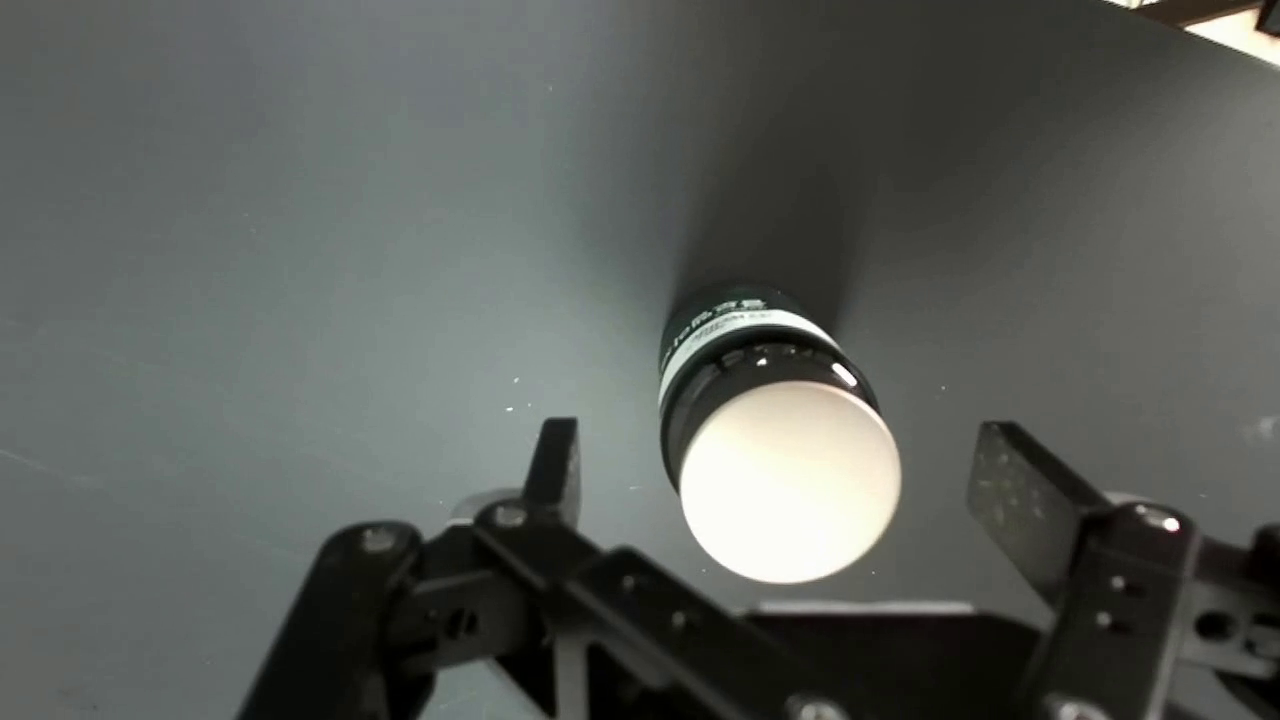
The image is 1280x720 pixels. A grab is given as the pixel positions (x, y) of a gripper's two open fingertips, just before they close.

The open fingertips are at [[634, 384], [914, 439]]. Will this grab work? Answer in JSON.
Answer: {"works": true}

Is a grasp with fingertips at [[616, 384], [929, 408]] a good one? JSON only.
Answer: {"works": true}

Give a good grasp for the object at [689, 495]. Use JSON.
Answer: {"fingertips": [[639, 481], [907, 384]]}

